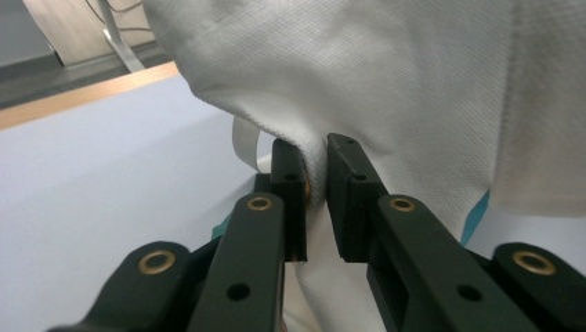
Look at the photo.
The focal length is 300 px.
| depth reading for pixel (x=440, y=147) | 13cm |
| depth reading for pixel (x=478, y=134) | 11cm |
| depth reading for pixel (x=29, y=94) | 127cm |
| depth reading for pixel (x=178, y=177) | 29cm |
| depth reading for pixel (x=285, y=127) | 11cm |
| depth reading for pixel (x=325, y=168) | 12cm |
